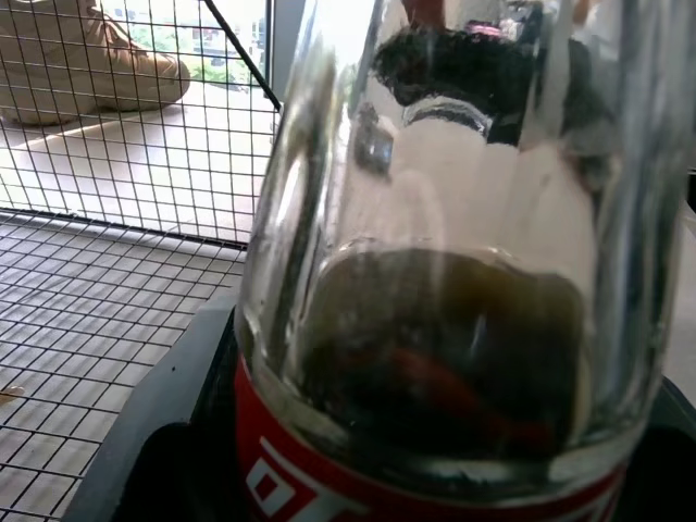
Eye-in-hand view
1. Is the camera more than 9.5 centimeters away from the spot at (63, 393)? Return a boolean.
true
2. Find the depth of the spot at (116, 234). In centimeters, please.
26.4 centimeters
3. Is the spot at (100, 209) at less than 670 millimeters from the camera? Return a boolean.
true
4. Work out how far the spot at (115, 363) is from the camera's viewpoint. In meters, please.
0.177 meters
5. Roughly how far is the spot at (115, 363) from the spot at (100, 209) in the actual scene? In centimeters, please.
14.7 centimeters
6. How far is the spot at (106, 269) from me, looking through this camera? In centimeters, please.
23.4 centimeters
